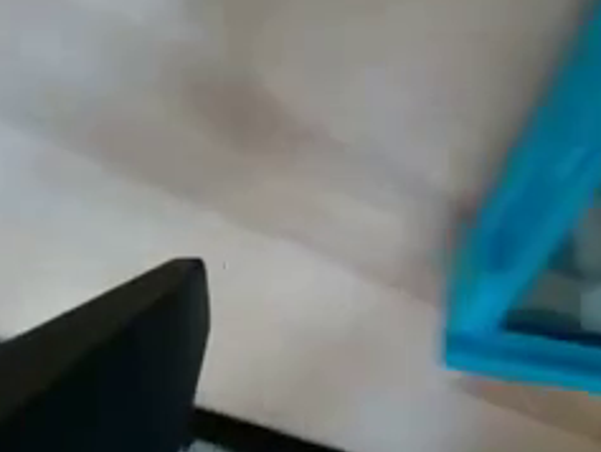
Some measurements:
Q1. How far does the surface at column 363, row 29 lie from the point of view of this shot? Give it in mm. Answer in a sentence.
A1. The surface at column 363, row 29 sits 91 mm from the camera.

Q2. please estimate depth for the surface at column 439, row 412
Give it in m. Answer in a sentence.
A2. The surface at column 439, row 412 is at a depth of 0.17 m.

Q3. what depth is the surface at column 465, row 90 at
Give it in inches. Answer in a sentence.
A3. The surface at column 465, row 90 has a depth from the camera of 4 in.

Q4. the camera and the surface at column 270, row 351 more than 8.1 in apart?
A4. no

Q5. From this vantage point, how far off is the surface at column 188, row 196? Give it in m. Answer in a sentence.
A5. Looking through the camera, the surface at column 188, row 196 is about 0.12 m away.

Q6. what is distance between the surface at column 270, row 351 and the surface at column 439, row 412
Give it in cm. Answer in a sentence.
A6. Going straight from the surface at column 270, row 351 to the surface at column 439, row 412 covers 4 cm.

